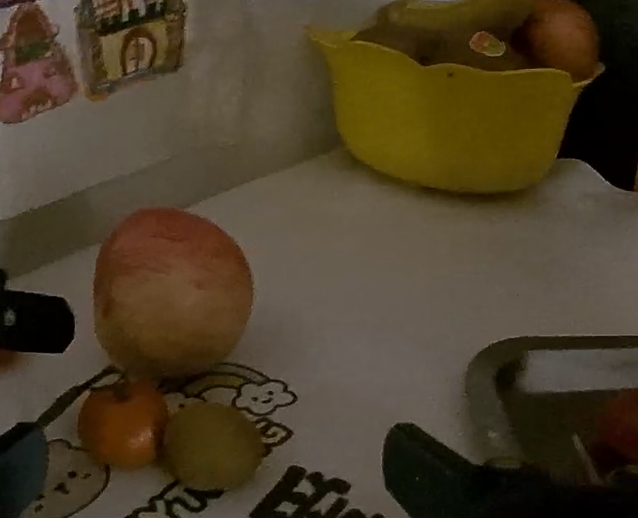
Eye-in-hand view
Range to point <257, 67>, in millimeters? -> Its depth is about 421 mm.
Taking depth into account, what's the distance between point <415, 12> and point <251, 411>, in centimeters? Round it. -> Just about 34 cm.
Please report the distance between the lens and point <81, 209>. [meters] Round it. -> The camera is 0.32 m from point <81, 209>.
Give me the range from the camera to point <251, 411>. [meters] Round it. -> I'd estimate 0.22 m.
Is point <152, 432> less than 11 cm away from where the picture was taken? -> nope
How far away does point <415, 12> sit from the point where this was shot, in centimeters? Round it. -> Estimated at 44 cm.
